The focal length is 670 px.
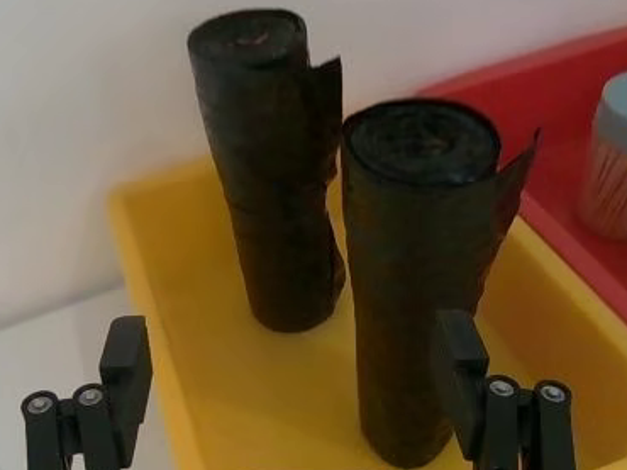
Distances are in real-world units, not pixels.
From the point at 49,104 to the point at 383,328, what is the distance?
0.19 metres

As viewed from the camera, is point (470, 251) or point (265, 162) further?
point (265, 162)

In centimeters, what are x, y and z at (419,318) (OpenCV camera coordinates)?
(3.5, 2.8, 22.5)

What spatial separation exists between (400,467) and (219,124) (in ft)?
0.56

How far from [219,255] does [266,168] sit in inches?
4.73

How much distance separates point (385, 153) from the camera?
0.20 m

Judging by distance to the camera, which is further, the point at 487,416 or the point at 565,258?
the point at 565,258

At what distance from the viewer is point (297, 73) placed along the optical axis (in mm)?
239

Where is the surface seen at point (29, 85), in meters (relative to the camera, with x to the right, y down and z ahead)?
(-0.130, -0.068, 0.300)

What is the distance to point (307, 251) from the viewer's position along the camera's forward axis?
0.32 m

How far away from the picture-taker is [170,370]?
26.2 centimetres

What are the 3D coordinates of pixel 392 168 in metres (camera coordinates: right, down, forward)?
(0.022, -0.019, 0.194)

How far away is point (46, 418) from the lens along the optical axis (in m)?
0.14

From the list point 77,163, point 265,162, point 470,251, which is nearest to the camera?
point 470,251

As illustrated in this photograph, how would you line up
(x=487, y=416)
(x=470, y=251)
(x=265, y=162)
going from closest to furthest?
(x=487, y=416) < (x=470, y=251) < (x=265, y=162)

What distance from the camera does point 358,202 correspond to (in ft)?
0.67

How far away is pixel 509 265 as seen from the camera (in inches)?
12.28

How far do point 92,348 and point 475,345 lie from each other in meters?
0.26

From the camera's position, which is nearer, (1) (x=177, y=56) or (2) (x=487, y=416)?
(2) (x=487, y=416)

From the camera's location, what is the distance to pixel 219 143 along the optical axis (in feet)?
0.89

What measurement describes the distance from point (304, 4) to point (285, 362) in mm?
183

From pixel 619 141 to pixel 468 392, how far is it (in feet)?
0.82

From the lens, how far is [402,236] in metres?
0.20
